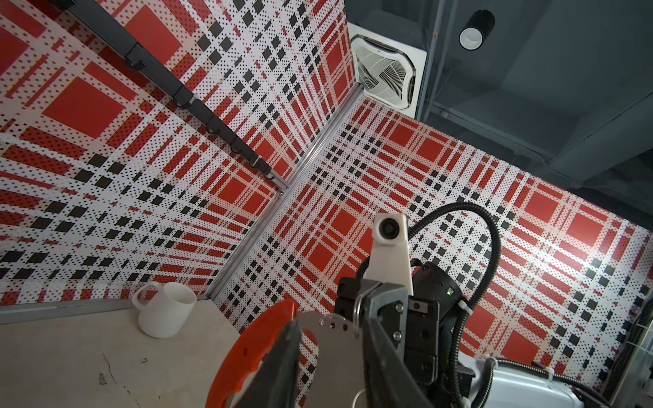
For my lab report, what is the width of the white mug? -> Roughly 0.142 m.
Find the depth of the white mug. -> Roughly 0.519 m.
